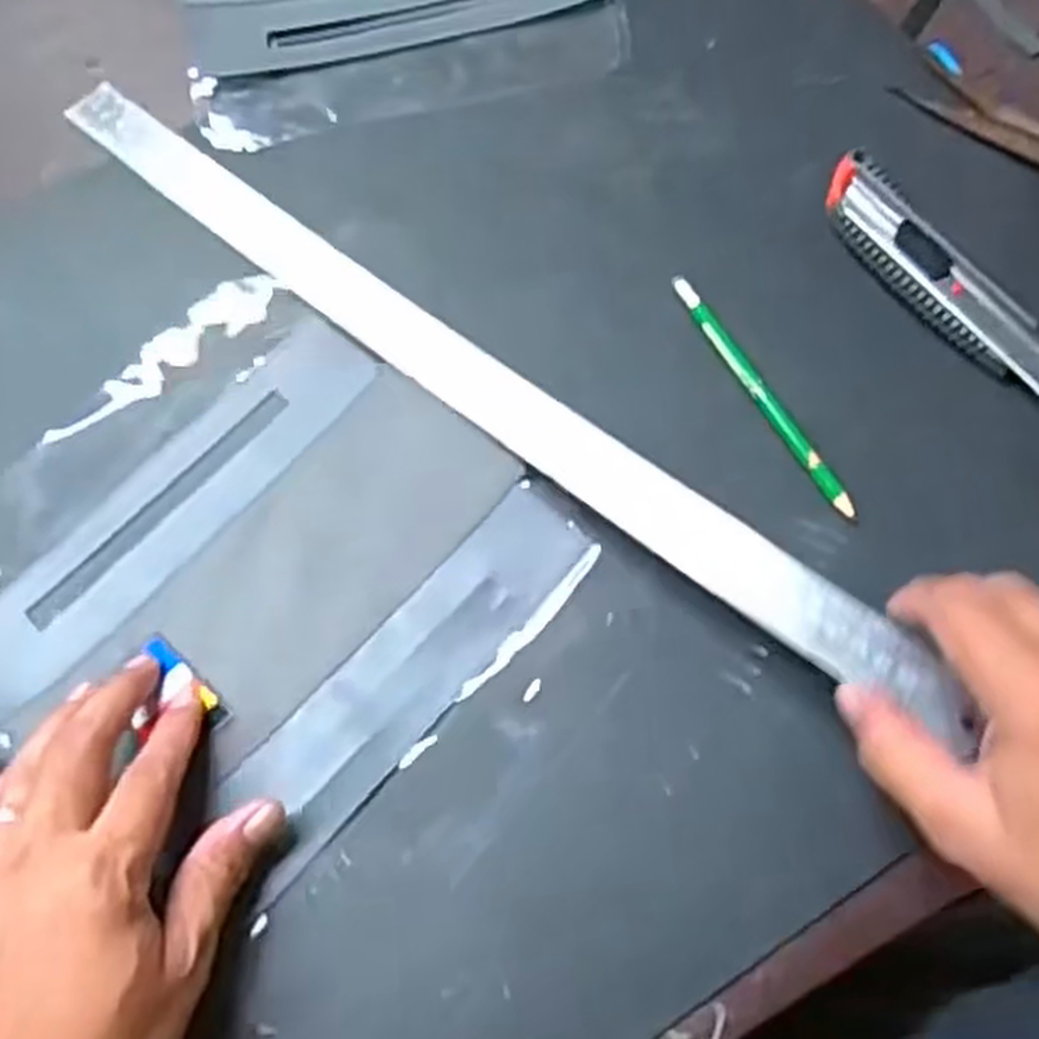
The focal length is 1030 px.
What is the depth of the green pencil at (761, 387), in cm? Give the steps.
Edges: (673, 276), (855, 520)
True span across the line of sight ≈ 13.5 cm
Span in the image = √((855 − 673)² + (520 − 276)²) = 304 px
Distance = focal length × true span ÷ span in the image = 1030 × 13.5 ÷ 304 = 45.7 cm
